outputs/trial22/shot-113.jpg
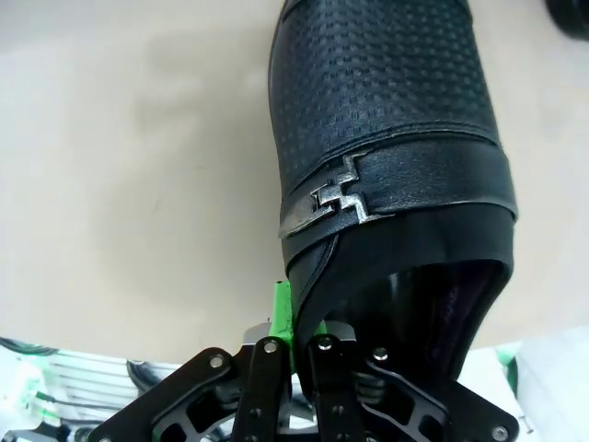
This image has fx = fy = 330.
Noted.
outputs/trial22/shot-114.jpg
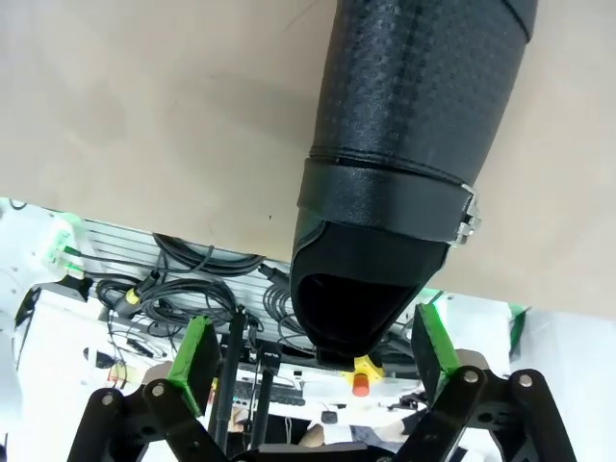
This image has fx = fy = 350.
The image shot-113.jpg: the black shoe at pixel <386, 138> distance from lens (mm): 105
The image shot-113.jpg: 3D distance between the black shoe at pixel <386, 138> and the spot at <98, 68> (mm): 147
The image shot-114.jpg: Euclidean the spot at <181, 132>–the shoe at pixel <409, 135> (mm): 150
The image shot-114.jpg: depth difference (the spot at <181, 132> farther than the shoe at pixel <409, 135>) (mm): 94
